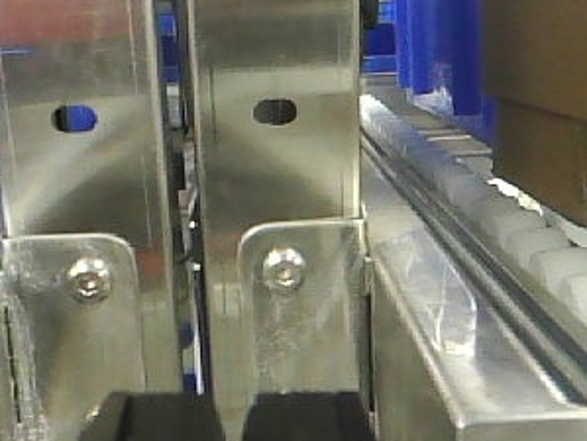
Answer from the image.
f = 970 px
The camera is separated from point [236, 259] by 28.3 cm.
Measured from the camera, point [322, 285] is 28.6 cm away.
From the viewpoint of this photo, point [281, 247] is 28.3 cm away.
In camera coordinates, point [342, 342] has a depth of 29.1 cm.
Comparing point [124, 306] and point [481, 398], the more distant object is point [124, 306].
Measured point to point, point [342, 342] and point [124, 306] are 6.5 cm apart.
